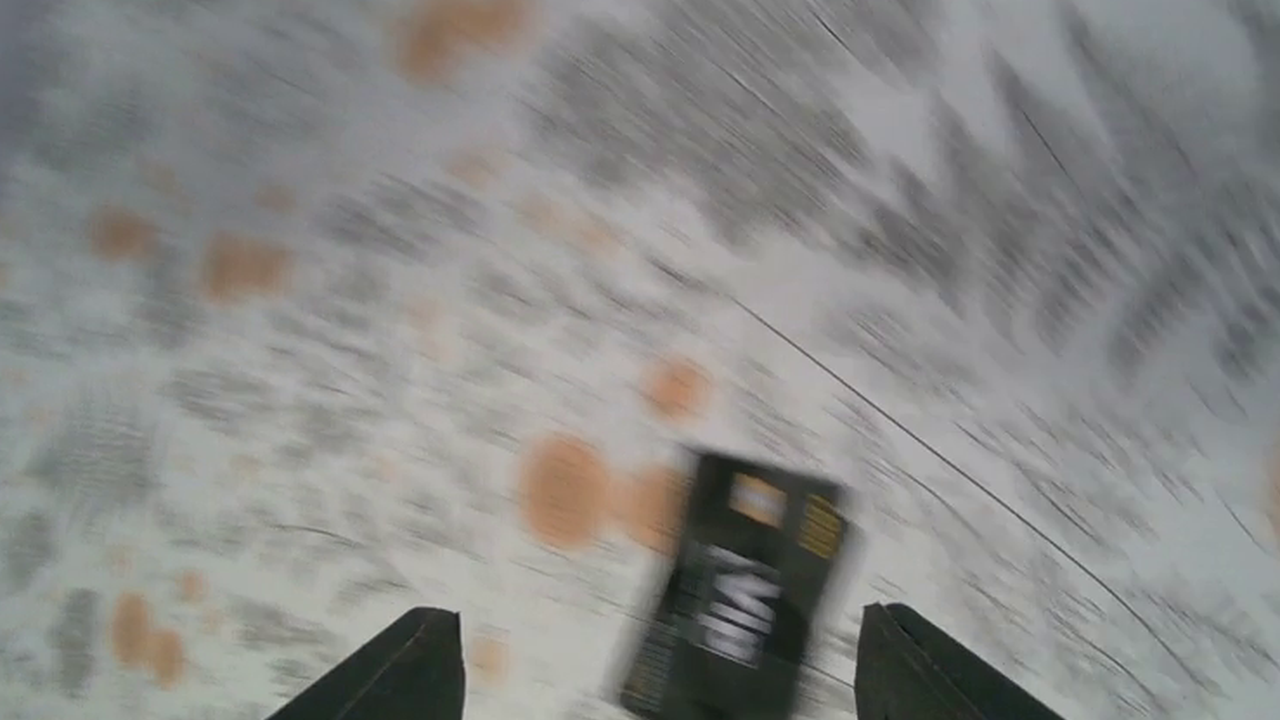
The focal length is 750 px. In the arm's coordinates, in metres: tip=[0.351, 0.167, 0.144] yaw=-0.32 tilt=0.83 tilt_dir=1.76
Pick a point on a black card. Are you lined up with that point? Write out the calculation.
Black card: pixel (764, 535)
Spot straight below the gripper: (894, 608)
Gap right in the image ≈ -0.036 m
Gap up in the image ≈ 0.021 m
Image right, in the arm's axes = (cos(yaw), sin(yaw)) = (cos(-0.32), sin(-0.32)) = (0.949, -0.315)
Image up, in the arm's axes = (-sin(yaw), cos(yaw)) = (0.315, 0.949)
Move = gap right × image right + gap up × image up = -0.036 × (0.949, -0.315) + 0.021 × (0.315, 0.949) = (-0.028, 0.031) m
New position = tip + move = (0.351, 0.167) + (-0.028, 0.031) = (0.323, 0.198) m
Distance to move = √((-0.028)² + 0.031²) = 0.042 m
Lined up (within 0.02 m)? 0.042 ≥ 0.02, so no
